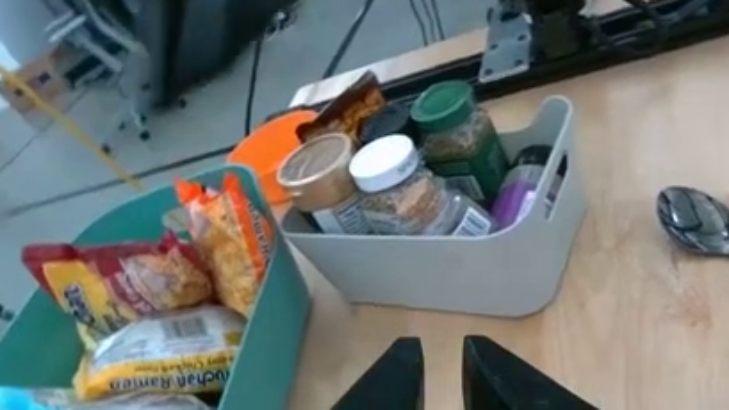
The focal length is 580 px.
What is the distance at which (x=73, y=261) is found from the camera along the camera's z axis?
0.385 metres

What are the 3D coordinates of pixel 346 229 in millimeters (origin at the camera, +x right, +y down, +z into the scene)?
(-12, 17, 396)

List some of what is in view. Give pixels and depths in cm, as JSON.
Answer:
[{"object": "white caddy", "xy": [430, 266], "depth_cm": 35.7}, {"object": "orange-red chip bag", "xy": [122, 275], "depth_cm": 39.5}, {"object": "teal bin", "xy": [261, 355], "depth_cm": 36.6}]

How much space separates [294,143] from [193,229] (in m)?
0.268

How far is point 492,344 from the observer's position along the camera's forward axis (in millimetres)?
99

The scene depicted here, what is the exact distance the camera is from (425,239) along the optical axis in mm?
337

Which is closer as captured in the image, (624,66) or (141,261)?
(141,261)

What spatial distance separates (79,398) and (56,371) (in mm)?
84

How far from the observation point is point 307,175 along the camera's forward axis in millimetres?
392

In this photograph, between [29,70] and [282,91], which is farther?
[29,70]

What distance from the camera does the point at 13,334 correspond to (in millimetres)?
405

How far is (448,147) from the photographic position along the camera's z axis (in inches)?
15.24

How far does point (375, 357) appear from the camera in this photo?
0.396 m

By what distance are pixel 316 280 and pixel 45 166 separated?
4542 mm

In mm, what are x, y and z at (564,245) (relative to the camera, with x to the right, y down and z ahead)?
(128, 26, 367)

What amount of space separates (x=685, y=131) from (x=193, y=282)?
14.90 inches

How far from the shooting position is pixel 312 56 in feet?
11.767

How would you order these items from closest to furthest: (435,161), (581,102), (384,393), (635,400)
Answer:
(384,393)
(635,400)
(435,161)
(581,102)
